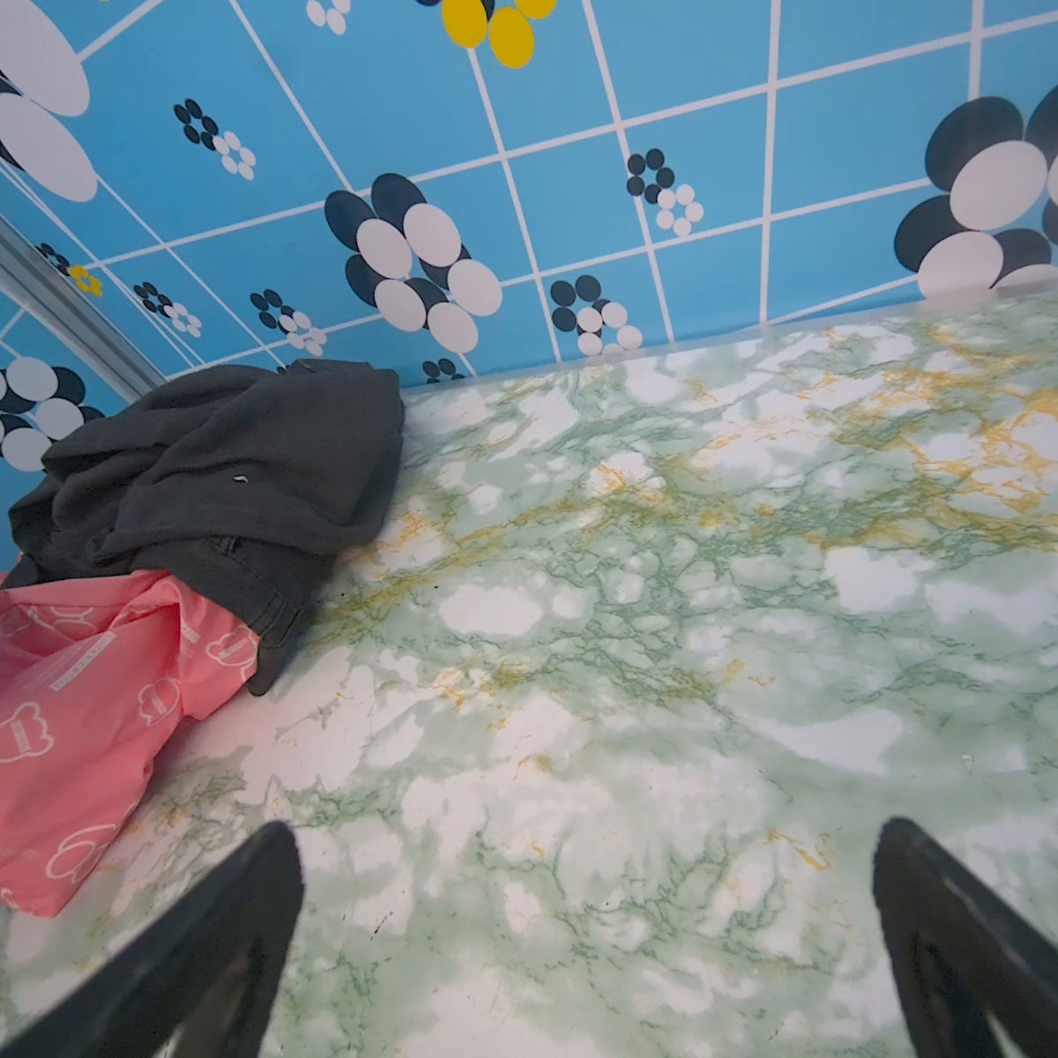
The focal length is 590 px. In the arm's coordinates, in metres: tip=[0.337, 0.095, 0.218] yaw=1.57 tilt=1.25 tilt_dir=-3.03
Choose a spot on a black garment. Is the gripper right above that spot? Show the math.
Black garment: pixel (233, 479)
Where the gripper would land: (749, 1010)
Error right in the image ≈ -0.301 m
Error up in the image ≈ 0.291 m
Image right, in the arm's axes = (cos(yaw), sin(yaw)) = (cos(1.57), sin(1.57)) = (0.001, 1.000)
Image up, in the arm's axes = (-sin(yaw), cos(yaw)) = (-1.000, 0.001)
Move = error right × image right + error up × image up = -0.301 × (0.001, 1.000) + 0.291 × (-1.000, 0.001) = (-0.291, -0.301) m
New position = tip + move = (0.337, 0.095) + (-0.291, -0.301) = (0.046, -0.206) m
Distance to move = √((-0.291)² + (-0.301)²) = 0.419 m
Lined up (within 0.02 m)? 0.419 ≥ 0.02, so no
